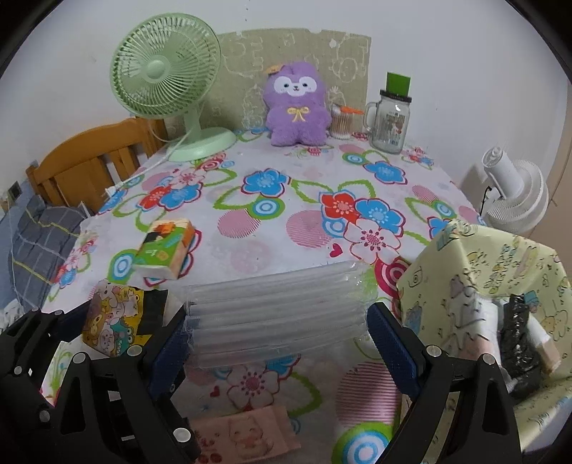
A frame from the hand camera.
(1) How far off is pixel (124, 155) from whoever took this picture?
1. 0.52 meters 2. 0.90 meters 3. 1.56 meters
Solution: 1
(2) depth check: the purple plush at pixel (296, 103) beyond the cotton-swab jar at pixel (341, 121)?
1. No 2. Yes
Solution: 1
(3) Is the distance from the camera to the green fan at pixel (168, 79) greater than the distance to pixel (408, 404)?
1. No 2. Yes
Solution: 2
